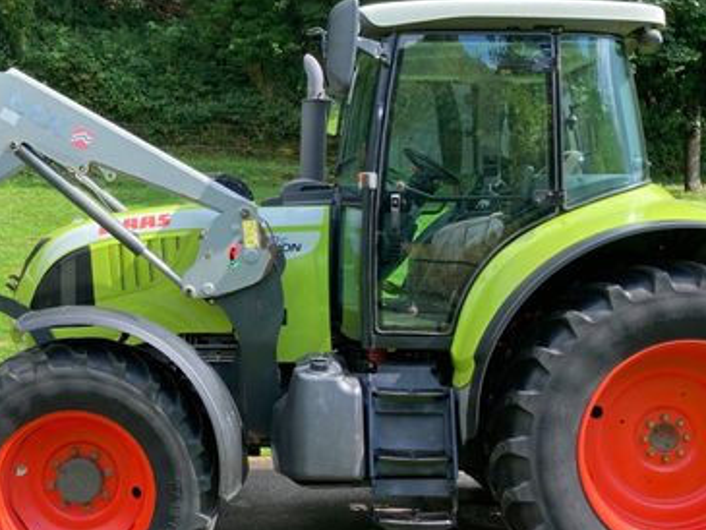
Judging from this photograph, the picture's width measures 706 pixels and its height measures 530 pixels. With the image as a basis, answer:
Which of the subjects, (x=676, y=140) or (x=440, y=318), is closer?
(x=440, y=318)

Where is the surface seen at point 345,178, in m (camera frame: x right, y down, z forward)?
(-0.03, -0.36, 4.47)

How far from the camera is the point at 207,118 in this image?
21.4 m

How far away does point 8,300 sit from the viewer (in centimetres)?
441

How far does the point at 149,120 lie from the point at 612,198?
18.1 m

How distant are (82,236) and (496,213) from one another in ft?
5.68

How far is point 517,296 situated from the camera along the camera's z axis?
12.9 ft

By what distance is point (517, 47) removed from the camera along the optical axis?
4188mm

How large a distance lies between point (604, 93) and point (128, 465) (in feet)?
7.69

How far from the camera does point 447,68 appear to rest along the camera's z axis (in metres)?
4.17

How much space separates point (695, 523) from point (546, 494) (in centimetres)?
65

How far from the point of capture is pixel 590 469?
4.06m

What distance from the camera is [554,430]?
390 centimetres

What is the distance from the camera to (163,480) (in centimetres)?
384

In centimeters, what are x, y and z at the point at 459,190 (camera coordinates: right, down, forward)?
(41, -29, 422)

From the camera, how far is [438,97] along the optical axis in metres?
4.17

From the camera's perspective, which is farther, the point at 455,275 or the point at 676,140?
the point at 676,140

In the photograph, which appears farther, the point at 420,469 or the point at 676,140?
the point at 676,140

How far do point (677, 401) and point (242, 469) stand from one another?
66.0 inches

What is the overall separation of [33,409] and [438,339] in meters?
1.56

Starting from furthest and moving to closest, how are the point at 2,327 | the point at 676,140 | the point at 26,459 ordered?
the point at 676,140 → the point at 2,327 → the point at 26,459

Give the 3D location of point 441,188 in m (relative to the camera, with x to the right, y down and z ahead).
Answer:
(0.35, -0.30, 4.21)

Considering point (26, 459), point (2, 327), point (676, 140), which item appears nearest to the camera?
point (26, 459)
